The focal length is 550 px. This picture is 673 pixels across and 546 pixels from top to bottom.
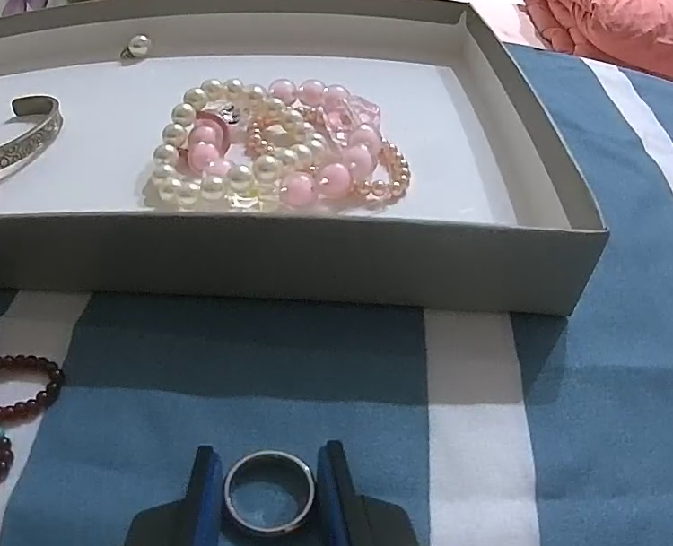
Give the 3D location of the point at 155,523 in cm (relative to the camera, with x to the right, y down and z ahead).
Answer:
(-3.2, 4.4, 8.7)

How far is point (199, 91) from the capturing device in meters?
0.209

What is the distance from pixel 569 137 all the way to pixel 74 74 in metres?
0.263

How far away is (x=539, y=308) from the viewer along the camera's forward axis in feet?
0.525

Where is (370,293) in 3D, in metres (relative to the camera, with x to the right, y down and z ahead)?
(0.010, 0.006, 0.156)

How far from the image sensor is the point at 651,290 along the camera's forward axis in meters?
0.177

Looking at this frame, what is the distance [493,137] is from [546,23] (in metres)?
1.198

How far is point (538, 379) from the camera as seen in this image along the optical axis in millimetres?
147

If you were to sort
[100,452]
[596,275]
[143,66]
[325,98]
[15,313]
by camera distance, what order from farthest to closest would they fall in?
[143,66] > [325,98] > [596,275] > [15,313] > [100,452]

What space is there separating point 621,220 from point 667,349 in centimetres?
6.6

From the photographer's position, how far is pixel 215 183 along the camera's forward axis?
0.177 metres

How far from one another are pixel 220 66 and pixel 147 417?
0.206 m

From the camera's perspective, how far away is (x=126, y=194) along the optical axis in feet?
0.638

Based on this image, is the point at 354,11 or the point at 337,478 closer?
the point at 337,478

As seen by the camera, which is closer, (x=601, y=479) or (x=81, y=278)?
(x=601, y=479)

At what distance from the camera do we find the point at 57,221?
0.134 metres

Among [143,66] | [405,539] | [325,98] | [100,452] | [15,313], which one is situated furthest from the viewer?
[143,66]

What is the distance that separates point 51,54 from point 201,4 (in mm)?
97

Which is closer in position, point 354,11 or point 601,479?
point 601,479

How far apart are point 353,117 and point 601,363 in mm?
130

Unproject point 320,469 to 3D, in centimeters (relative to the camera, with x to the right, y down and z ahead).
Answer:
(-0.3, 4.3, 11.5)

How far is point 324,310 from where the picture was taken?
0.160m

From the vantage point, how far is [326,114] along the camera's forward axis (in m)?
0.218
